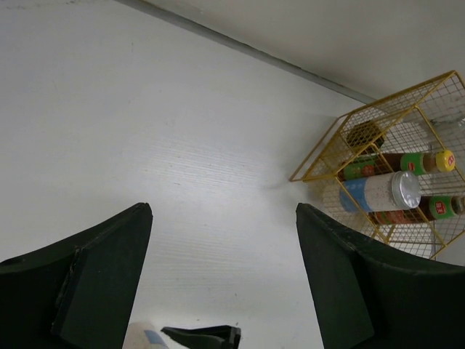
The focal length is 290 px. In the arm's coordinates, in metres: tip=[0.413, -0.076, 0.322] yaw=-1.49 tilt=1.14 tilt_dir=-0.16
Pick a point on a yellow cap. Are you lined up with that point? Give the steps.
Yellow cap: at (445, 158)
Spot straight below the gripper: (136, 224)
Offset right in the picture ≈ 0.392 m
Offset up in the picture ≈ 0.091 m
Picture right, in the arm's axes = (cos(yaw), sin(yaw)) = (cos(-1.49), sin(-1.49)) = (0.081, -0.997)
Picture up, in the arm's axes = (-sin(yaw), cos(yaw)) = (0.997, 0.081)
Move = offset right × picture right + offset up × picture up = 0.392 × (0.081, -0.997) + 0.091 × (0.997, 0.081) = (0.122, -0.383) m
New position = tip + move = (0.413, -0.076) + (0.122, -0.383) = (0.535, -0.459) m
Distance to move = √(0.122² + (-0.383)²) = 0.402 m
Lined up (within 0.02 m)? 0.402 ≥ 0.02, so no
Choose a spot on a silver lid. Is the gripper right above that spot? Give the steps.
Silver lid: at (405, 185)
Spot straight below the gripper: (136, 224)
Offset right in the picture ≈ 0.350 m
Offset up in the picture ≈ 0.054 m
Picture right, in the arm's axes = (cos(yaw), sin(yaw)) = (cos(-1.49), sin(-1.49)) = (0.081, -0.997)
Picture up, in the arm's axes = (-sin(yaw), cos(yaw)) = (0.997, 0.081)
Move = offset right × picture right + offset up × picture up = 0.350 × (0.081, -0.997) + 0.054 × (0.997, 0.081) = (0.082, -0.345) m
New position = tip + move = (0.413, -0.076) + (0.082, -0.345) = (0.495, -0.421) m
Distance to move = √(0.082² + (-0.345)²) = 0.355 m
Lined up (within 0.02 m)? 0.355 ≥ 0.02, so no
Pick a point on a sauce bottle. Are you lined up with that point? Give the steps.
Sauce bottle: at (418, 163)
Spot straight below the gripper: (136, 224)
Offset right in the picture ≈ 0.386 m
Offset up in the picture ≈ 0.090 m
Picture right, in the arm's axes = (cos(yaw), sin(yaw)) = (cos(-1.49), sin(-1.49)) = (0.081, -0.997)
Picture up, in the arm's axes = (-sin(yaw), cos(yaw)) = (0.997, 0.081)
Move = offset right × picture right + offset up × picture up = 0.386 × (0.081, -0.997) + 0.090 × (0.997, 0.081) = (0.121, -0.378) m
New position = tip + move = (0.413, -0.076) + (0.121, -0.378) = (0.534, -0.454) m
Distance to move = √(0.121² + (-0.378)²) = 0.397 m
Lined up (within 0.02 m)? 0.397 ≥ 0.02, so no
